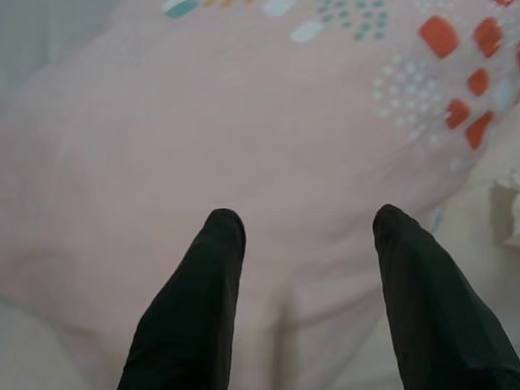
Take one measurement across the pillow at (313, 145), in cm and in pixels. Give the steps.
Physical span ≈ 29.5 cm
Endpoints: (113, 14), (426, 219)
Span in the image = √((426 − 113)² + (219 − 14)²) = 374 px
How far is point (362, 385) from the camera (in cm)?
31.6
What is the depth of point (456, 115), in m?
0.288
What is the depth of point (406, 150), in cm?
26.8
